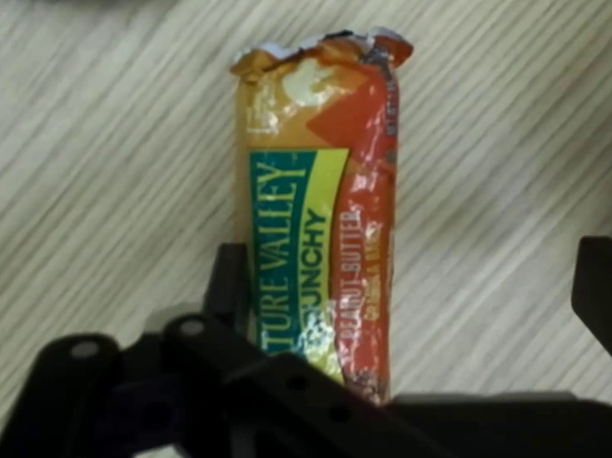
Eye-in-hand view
Query: Straight-line distance, the spot at pixel (17, 266) to the bar at (316, 219) (millimeters)? Digits only.
Result: 88
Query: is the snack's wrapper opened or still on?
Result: the wrapper is still on around the snack, with a crinkled top end.
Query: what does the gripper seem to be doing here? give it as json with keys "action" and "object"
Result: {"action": "reaching to pick up", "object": "granola bar"}
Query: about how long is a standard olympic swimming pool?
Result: 50 metres
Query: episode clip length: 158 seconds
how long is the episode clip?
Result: 158 seconds
Query: what depth is the spot at pixel (605, 7) at
Measure in millimeters. Digits only.
Result: 177
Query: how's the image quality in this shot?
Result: a bit soft and blurry
